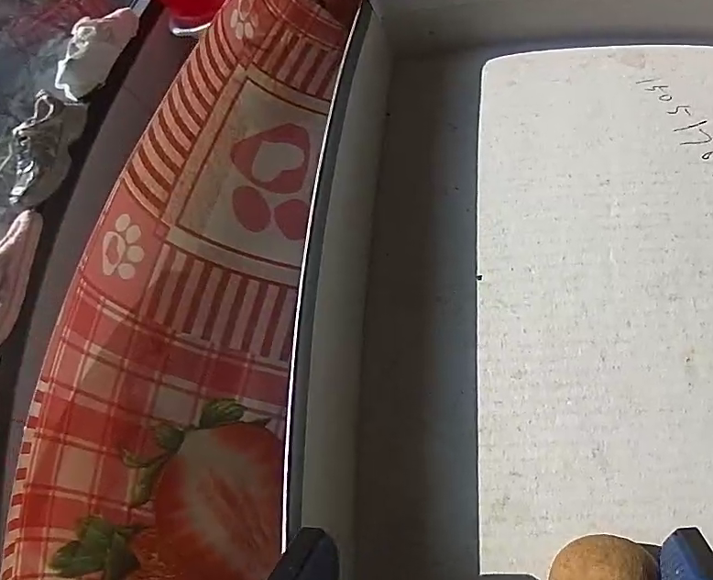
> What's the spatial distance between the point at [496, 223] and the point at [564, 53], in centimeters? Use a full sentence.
The straight-line distance between the point at [496, 223] and the point at [564, 53] is 7.8 cm.
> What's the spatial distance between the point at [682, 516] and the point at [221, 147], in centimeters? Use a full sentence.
The straight-line distance between the point at [682, 516] and the point at [221, 147] is 18.1 cm.
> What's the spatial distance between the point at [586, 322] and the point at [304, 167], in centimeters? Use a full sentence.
The straight-line distance between the point at [586, 322] and the point at [304, 167] is 11.2 cm.
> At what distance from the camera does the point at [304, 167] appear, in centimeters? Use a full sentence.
The distance from the camera to the point at [304, 167] is 20.1 cm.
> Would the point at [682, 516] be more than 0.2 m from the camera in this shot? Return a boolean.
false
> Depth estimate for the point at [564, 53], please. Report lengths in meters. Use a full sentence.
The point at [564, 53] has a depth from the camera of 0.188 m.
